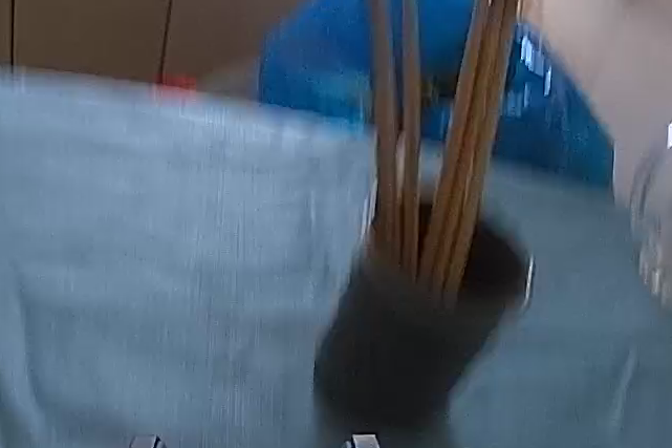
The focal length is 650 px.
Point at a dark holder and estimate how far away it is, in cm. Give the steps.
Location: (399, 346)
Edge pixels: (351, 272), (470, 363)
Span in pixels = √((470 − 351)² + (363 − 272)²) = 150 px
True span ≈ 6.7 cm
Depth = focal length × true span ÷ span in pixels = 650 × 6.7 ÷ 150 = 29.0 cm
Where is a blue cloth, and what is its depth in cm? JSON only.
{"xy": [73, 271], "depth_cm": 35.2}
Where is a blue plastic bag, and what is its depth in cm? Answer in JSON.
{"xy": [318, 52], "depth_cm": 69.3}
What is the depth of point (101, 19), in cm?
133.9
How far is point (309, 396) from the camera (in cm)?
32.6
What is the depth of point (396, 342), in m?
0.271
